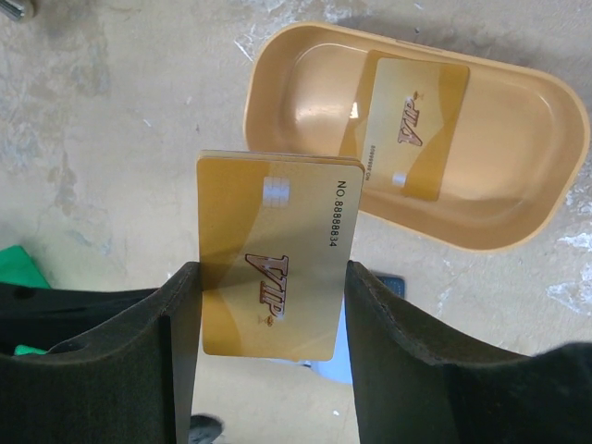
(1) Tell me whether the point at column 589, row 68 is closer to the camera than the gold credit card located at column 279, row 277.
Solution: No
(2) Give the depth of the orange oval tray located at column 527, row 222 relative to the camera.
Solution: About 23.5 centimetres
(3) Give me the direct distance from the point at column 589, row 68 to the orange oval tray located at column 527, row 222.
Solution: About 8.8 centimetres
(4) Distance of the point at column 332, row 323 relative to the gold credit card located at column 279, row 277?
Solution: About 3.0 centimetres
